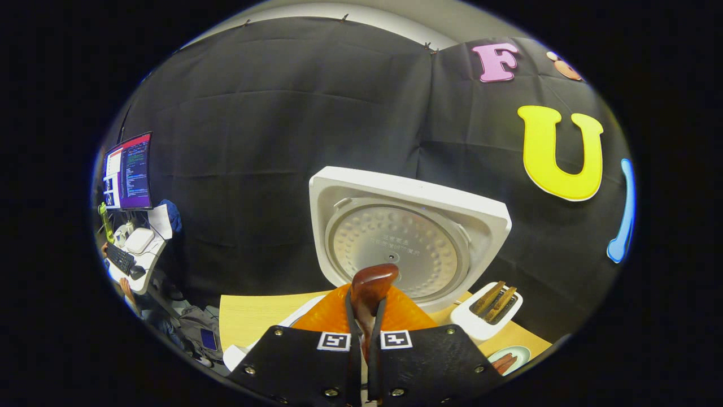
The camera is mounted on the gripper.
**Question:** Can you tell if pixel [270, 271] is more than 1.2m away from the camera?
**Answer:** no

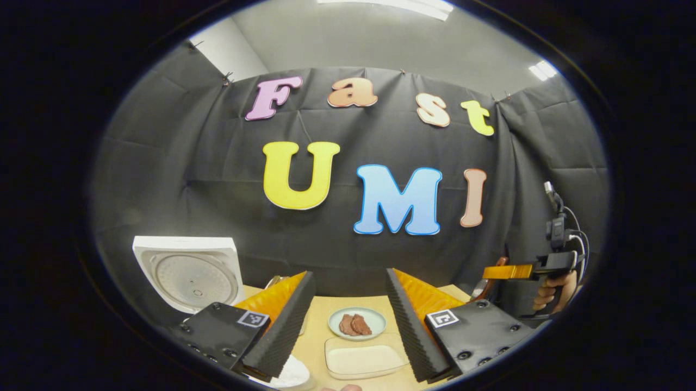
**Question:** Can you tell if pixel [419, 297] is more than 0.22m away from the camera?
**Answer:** no

